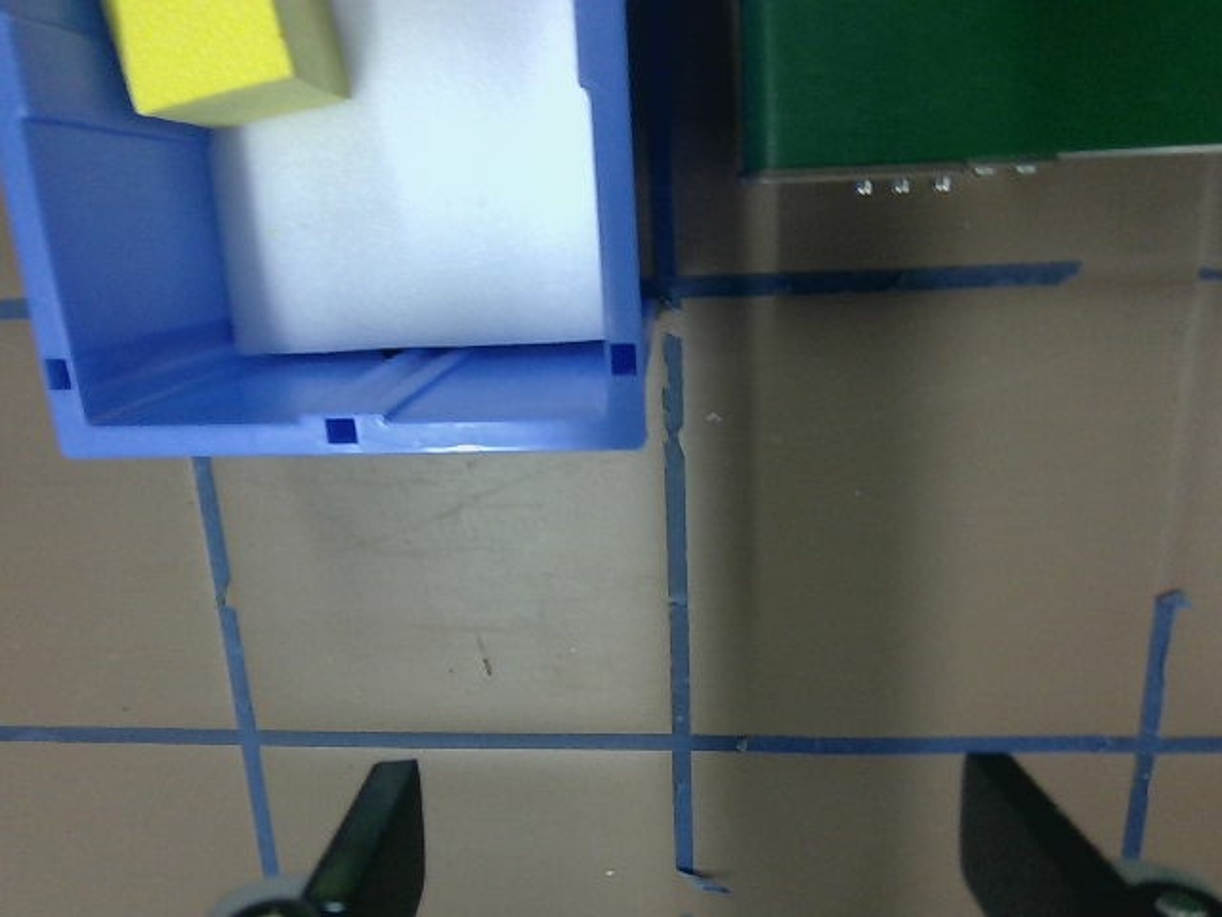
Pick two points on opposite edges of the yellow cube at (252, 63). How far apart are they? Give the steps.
Actual span ≈ 8.1 cm
Endpoints: (121, 63), (342, 63)
Span in pixels = 342 - 121 = 221 px
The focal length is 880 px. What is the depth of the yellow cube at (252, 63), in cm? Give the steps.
Distance from the camera = focal length * actual span / span in pixels = 880 * 8.1 / 221 = 32.3 cm
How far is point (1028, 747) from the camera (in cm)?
45.8
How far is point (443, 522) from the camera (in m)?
0.449
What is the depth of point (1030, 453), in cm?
41.7
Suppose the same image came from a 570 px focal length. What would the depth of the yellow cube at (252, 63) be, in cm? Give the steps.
Distance from the camera = focal length * actual span / span in pixels = 570 * 8.1 / 221 = 20.9 cm
